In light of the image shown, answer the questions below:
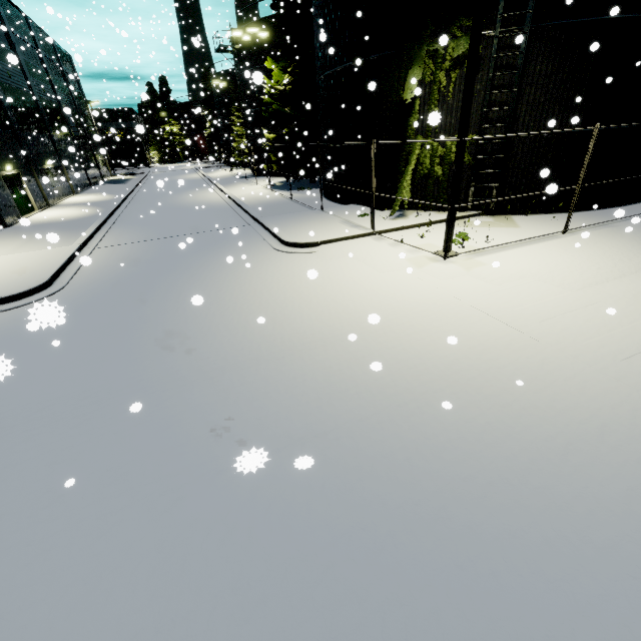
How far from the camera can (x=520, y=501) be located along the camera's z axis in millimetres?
3367

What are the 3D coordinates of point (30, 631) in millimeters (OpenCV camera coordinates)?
(-2437, 2613, 2693)

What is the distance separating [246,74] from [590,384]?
8990 mm

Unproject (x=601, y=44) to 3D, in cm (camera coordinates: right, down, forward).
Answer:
(923, -907, 1053)

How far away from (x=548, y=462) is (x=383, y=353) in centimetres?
276

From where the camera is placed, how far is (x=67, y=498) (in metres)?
3.73

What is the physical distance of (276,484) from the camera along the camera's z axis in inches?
146

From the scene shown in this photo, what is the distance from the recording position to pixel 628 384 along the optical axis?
4.73m

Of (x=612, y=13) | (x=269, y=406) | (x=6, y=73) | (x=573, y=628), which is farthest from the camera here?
(x=6, y=73)

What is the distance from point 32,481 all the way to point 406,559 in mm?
4463

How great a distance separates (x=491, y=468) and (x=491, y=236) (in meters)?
9.42

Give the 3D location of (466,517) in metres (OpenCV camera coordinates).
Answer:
(1.48, 2.00, 3.25)

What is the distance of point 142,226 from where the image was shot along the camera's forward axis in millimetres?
16641

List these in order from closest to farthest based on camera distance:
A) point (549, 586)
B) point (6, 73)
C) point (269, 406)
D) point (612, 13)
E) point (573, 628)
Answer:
point (573, 628) → point (549, 586) → point (269, 406) → point (612, 13) → point (6, 73)

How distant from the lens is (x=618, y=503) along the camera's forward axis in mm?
3289

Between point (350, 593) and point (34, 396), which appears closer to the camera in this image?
point (350, 593)

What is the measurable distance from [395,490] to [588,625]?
67.7 inches

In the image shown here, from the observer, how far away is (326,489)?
142 inches

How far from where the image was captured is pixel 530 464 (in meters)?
3.72

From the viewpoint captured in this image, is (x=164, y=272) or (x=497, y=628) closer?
(x=497, y=628)

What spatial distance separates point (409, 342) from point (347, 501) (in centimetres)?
328

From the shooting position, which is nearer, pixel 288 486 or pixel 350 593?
pixel 350 593

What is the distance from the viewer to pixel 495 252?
31.5 feet
